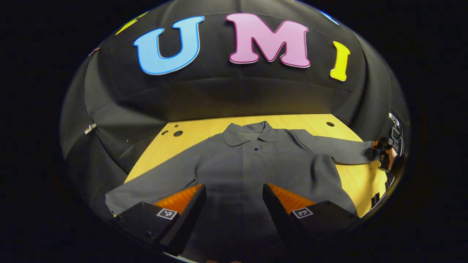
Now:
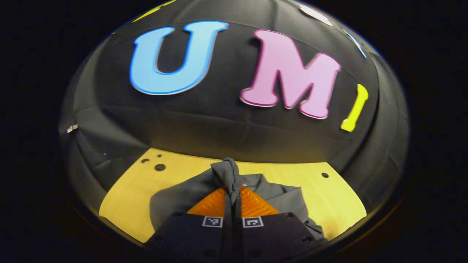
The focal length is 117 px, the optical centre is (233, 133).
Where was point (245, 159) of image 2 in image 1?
[249, 113]
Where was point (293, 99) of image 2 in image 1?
[272, 54]
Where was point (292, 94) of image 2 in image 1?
[270, 51]
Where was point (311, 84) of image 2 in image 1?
[284, 42]
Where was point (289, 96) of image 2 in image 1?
[268, 53]
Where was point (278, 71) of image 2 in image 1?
[252, 37]
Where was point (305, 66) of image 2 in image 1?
[274, 31]
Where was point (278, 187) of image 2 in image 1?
[283, 132]
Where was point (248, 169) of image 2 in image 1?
[253, 120]
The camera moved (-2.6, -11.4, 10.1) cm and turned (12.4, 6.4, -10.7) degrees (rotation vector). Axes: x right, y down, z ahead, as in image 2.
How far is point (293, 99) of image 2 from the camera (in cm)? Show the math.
Match in image 1: (272, 54)
Lens distortion: too large to triangulate
Depth ≈ 32.1 cm
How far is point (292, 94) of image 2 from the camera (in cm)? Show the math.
Match in image 1: (270, 51)
Lens distortion: too large to triangulate
Depth ≈ 31.1 cm
